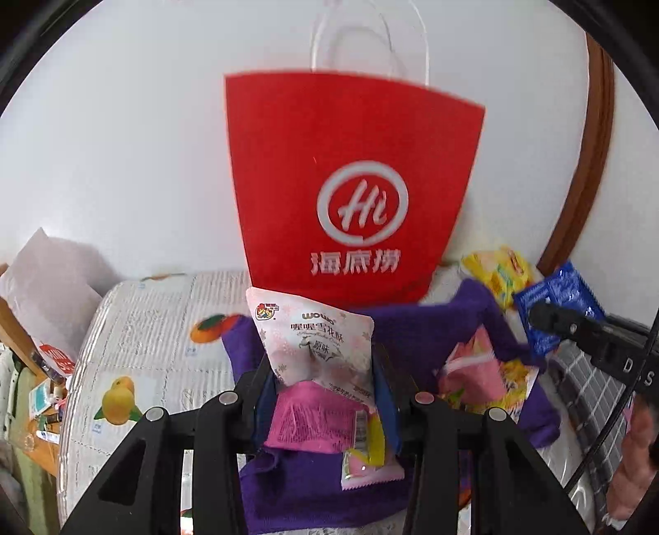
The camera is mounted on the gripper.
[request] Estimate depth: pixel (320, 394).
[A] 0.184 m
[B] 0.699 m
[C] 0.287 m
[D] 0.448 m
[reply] A
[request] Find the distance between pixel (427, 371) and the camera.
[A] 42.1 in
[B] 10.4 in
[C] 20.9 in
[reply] B
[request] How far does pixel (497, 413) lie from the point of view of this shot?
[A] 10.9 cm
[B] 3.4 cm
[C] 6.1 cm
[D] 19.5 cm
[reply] C
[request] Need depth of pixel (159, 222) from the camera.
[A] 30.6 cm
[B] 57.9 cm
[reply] A
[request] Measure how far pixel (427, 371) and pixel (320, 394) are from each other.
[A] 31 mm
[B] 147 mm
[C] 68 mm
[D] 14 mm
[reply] B
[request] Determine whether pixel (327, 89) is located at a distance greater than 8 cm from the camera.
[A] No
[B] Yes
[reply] B
